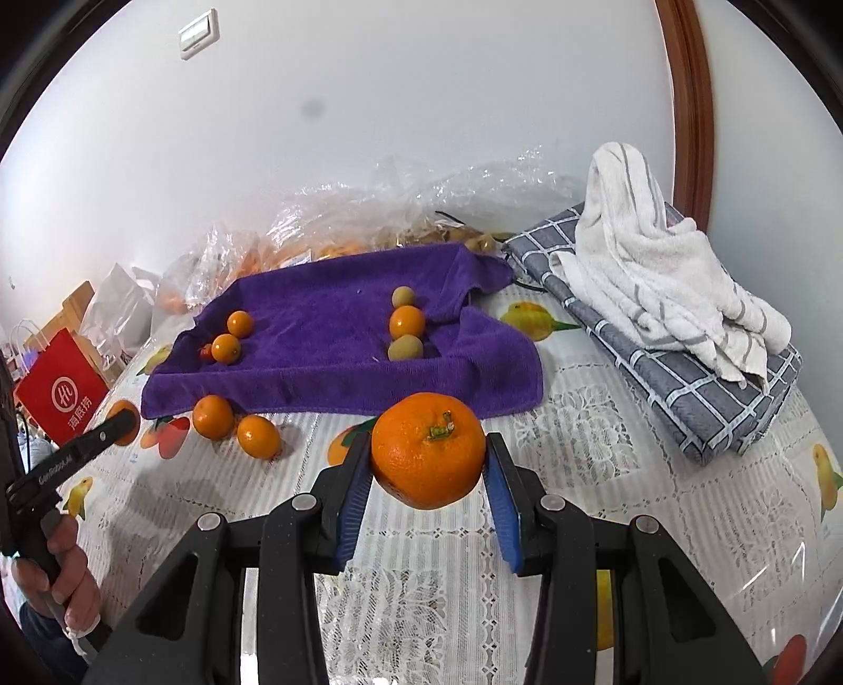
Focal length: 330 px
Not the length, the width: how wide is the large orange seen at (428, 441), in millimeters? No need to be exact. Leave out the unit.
37
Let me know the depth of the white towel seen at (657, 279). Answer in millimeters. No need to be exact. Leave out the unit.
201
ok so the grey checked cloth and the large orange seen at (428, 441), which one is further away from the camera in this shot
grey checked cloth
